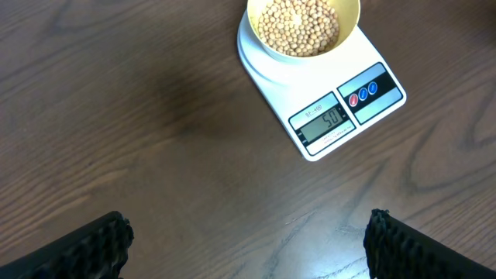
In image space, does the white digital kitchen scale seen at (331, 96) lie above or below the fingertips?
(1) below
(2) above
2
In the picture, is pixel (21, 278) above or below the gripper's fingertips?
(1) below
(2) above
1
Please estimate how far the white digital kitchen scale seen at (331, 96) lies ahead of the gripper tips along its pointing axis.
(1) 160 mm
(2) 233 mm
2
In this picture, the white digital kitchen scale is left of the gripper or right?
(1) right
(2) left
1
